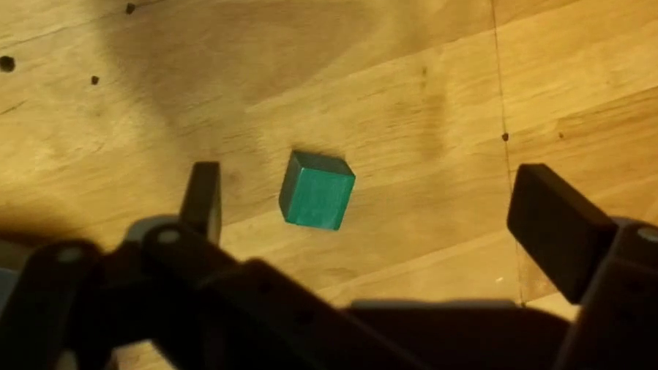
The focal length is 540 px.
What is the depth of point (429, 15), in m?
0.337
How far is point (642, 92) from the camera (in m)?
0.375
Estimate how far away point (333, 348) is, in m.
0.074
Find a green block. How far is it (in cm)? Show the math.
Pixel: (320, 194)
Edge pixels: (308, 226), (325, 153)
Apparent span = √((325 - 308)² + (226 - 153)²) = 75 px
Physical span ≈ 4.9 cm
Distance from the camera = focal length · physical span / apparent span = 540 · 4.9 / 75 = 35.3 cm
